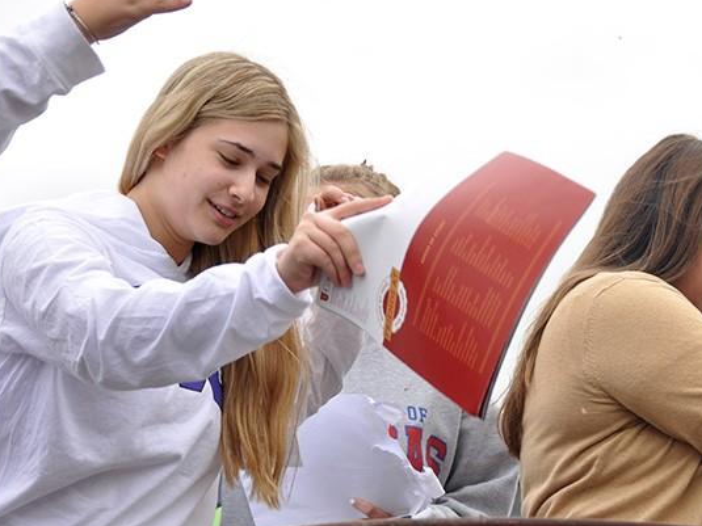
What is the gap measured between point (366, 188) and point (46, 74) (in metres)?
1.71

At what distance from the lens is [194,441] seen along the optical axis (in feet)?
8.48

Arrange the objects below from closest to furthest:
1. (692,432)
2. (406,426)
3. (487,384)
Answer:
1. (487,384)
2. (692,432)
3. (406,426)

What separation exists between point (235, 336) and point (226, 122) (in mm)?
654

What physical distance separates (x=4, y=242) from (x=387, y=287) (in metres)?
0.67

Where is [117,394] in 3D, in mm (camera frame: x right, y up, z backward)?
(-381, -215, -2483)

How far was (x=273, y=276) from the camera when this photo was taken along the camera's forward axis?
217 cm

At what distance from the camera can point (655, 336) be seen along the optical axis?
2450 millimetres

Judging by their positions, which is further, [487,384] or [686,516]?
[686,516]

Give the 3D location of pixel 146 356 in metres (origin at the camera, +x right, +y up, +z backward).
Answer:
(-0.29, -0.13, -2.18)

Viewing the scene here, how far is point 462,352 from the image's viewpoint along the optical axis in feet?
6.88

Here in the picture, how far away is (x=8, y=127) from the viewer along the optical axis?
2.06 metres

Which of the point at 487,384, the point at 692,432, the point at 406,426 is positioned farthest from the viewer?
the point at 406,426

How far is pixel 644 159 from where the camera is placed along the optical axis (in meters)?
2.95

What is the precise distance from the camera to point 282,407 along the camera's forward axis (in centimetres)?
274

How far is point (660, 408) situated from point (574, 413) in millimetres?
166

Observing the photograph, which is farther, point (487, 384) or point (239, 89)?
point (239, 89)

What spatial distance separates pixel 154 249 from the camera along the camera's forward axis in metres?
2.66

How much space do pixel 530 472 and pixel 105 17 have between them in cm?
113

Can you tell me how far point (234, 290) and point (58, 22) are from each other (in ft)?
1.45

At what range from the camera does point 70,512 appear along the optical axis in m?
2.45

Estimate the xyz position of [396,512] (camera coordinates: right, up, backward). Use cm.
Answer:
(10, -56, -339)

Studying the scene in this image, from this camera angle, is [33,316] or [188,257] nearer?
[33,316]
